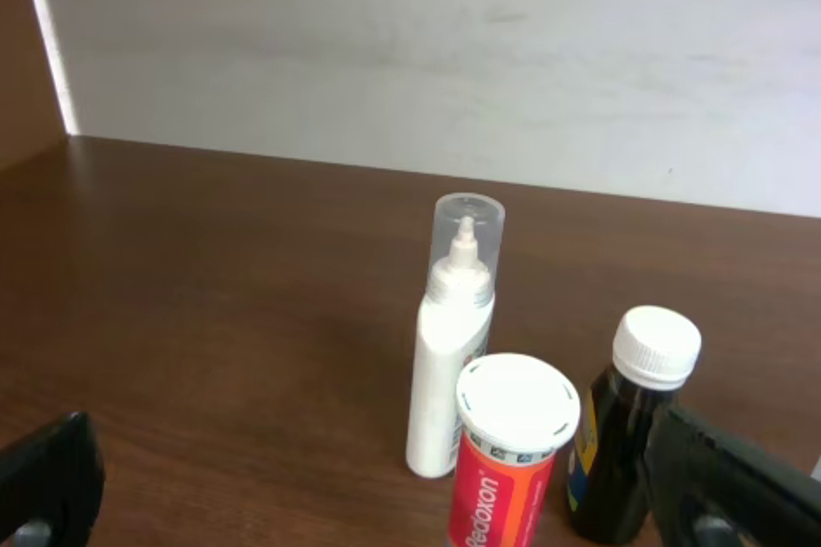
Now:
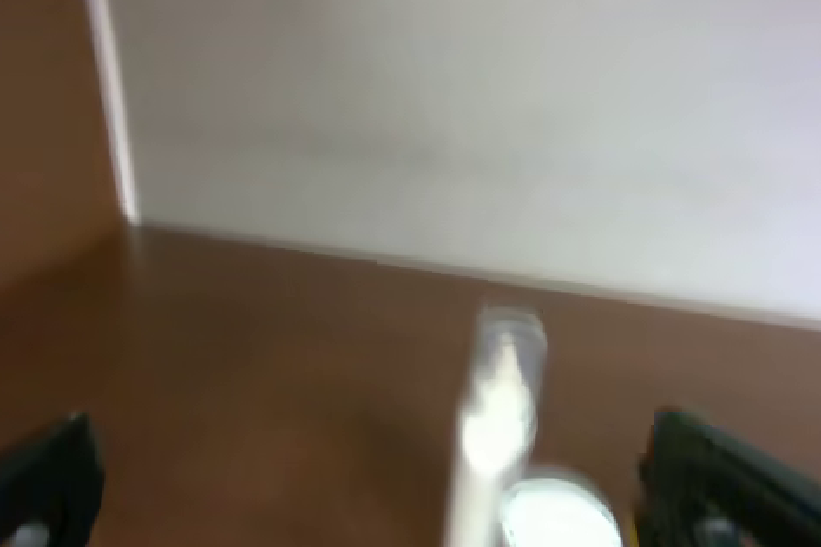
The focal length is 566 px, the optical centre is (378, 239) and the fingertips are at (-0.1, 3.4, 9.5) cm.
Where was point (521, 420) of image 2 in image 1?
[480, 298]
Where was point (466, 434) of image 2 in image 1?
[424, 319]
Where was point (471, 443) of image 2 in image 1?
[428, 329]
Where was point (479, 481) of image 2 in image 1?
[438, 364]
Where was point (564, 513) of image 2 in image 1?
[522, 381]
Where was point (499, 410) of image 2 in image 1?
[457, 292]
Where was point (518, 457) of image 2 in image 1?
[476, 334]
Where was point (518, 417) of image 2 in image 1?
[476, 298]
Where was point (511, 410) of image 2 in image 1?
[469, 291]
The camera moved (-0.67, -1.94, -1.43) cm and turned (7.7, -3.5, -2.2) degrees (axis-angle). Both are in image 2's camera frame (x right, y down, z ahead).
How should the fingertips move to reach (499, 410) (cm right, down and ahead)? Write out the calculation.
Match in image 1: (457, 292)
Lens distortion: small
Without the rotation = (457, 292) rotated by (-7.7, 3.5, 2.2) degrees = (491, 375)
Disparity in y = 375 − 410 = -35 px
Pixels from centre = 375 − 239 = 136 px
Depth = (focal length × move down − pixels from centre × move ahead) ÷ disparity = (566 × (-1.94) − 136 × (-1.43)) ÷ (-35) = (-1098.04 − (-194.48)) ÷ (-35) = -903.56 ÷ (-35) = 25.8 cm
Right of the camera = (x − centre x) × depth ÷ focal length = (499 − 378) × 25.8 ÷ 566 = 5.5 cm
Down from the camera = (y − centre y) × depth ÷ focal length = (410 − 239) × 25.8 ÷ 566 = 7.8 cm
From the fingertips = (right, down, depth) − fingertips = (5.5, 7.8, 25.8) − (-0.1, 3.4, 9.5) = (5.6, 4.4, 16.3) cm
Is that point where the fingertips would close? no
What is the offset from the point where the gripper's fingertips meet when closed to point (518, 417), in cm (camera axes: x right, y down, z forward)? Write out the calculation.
Match in image 1: (476, 298)
Lens distortion: small
Without the rotation = (476, 298) rotated by (-7.7, 3.5, 2.2) degrees = (511, 382)
Disparity in y = 382 − 417 = -35 px
Pixels from centre = 382 − 239 = 143 px
Depth = (focal length × move down − pixels from centre × move ahead) ÷ disparity = (566 × (-1.94) − 143 × (-1.43)) ÷ (-35) = (-1098.04 − (-204.49)) ÷ (-35) = -893.55 ÷ (-35) = 25.5 cm
Right of the camera = (x − centre x) × depth ÷ focal length = (518 − 378) × 25.5 ÷ 566 = 6.3 cm
Down from the camera = (y − centre y) × depth ÷ focal length = (417 − 239) × 25.5 ÷ 566 = 8.0 cm
From the fingertips = (right, down, depth) − fingertips = (6.3, 8.0, 25.5) − (-0.1, 3.4, 9.5) = (6.4, 4.6, 16.0) cm
Is that point where the fingertips would close? no
